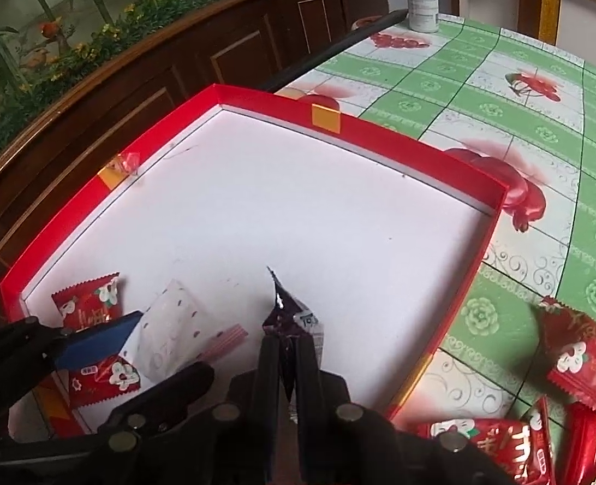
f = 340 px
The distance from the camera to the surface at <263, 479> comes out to 2.6 inches.
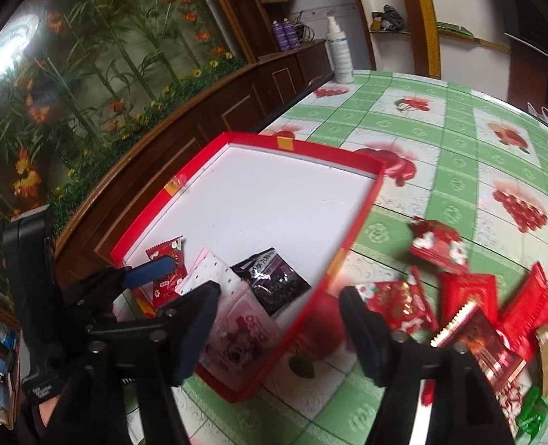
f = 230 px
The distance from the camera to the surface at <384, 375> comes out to 2.3 inches.
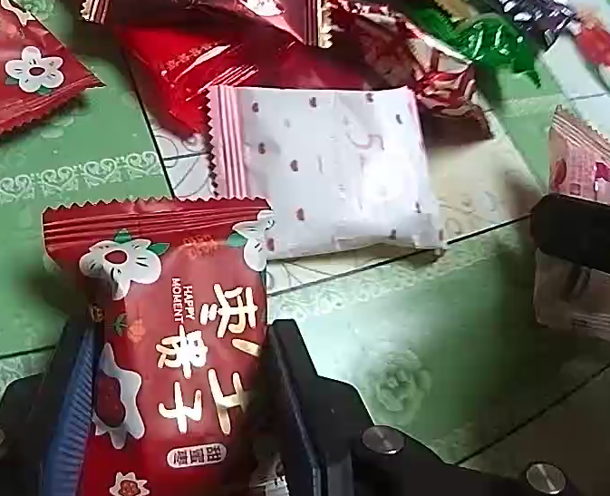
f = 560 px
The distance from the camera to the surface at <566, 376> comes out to 6.6 inches.
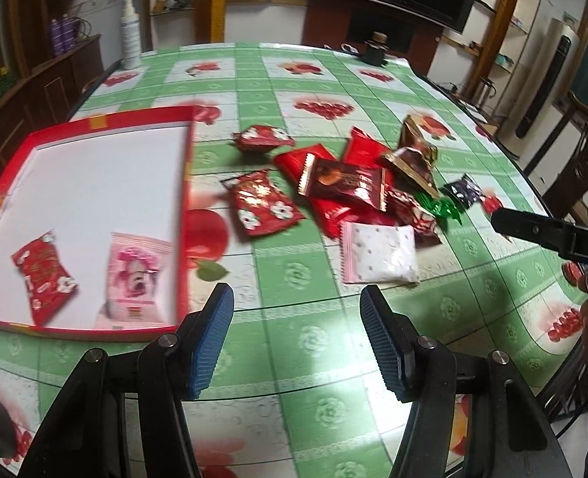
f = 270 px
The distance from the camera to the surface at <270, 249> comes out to 8.4 inches.
